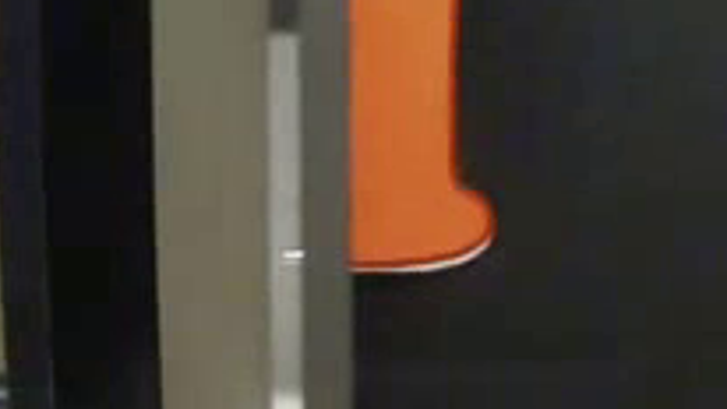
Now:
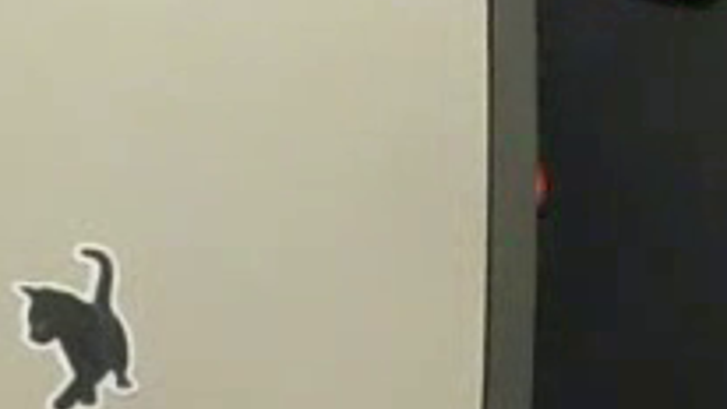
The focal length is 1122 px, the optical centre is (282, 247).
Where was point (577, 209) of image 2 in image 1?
out of view
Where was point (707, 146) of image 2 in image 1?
out of view
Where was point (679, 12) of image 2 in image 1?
out of view
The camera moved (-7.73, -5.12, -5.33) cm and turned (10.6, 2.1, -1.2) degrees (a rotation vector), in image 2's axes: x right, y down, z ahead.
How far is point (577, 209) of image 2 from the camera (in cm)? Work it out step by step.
Match in image 1: out of view, so can't triangulate
Depth ≈ 86.9 cm
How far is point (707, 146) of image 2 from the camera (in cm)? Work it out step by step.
Match in image 1: out of view, so can't triangulate
Depth ≈ 87.4 cm
